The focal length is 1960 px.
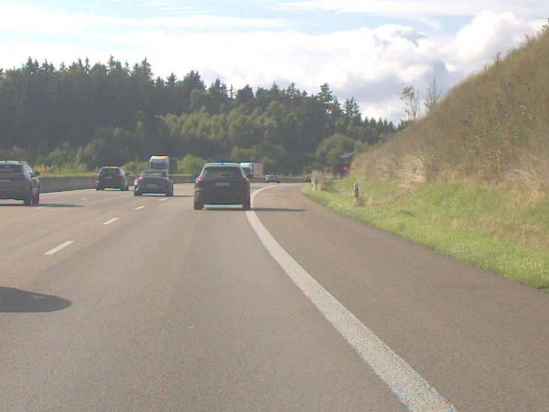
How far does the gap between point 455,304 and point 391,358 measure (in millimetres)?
6188

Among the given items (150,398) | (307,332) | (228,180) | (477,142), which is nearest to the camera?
(150,398)

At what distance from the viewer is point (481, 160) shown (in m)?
64.4

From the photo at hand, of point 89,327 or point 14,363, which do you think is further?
point 89,327

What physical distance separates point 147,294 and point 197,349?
21.5 ft

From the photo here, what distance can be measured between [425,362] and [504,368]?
2.46 ft

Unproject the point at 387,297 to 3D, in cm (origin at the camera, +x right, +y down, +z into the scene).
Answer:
(130, 104, 2261)

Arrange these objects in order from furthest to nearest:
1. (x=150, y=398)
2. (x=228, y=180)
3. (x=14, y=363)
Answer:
(x=228, y=180) → (x=14, y=363) → (x=150, y=398)

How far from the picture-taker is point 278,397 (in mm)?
12947

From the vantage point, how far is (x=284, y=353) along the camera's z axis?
52.0 feet

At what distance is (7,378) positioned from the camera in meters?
13.9

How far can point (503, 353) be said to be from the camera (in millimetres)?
15977

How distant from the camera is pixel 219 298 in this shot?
22006 mm

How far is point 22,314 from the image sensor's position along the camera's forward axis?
773 inches

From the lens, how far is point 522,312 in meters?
20.3

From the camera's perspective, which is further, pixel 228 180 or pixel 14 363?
pixel 228 180

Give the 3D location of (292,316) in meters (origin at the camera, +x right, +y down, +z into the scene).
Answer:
(0.18, 1.10, 19.72)

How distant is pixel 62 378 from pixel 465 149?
202ft

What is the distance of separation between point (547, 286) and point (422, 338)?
782 cm

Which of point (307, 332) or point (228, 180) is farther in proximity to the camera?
point (228, 180)

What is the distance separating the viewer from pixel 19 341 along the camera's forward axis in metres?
16.7

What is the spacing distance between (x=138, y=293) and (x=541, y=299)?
4.68 metres

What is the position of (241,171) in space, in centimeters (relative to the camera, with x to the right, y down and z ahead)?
(-112, -116, 6592)
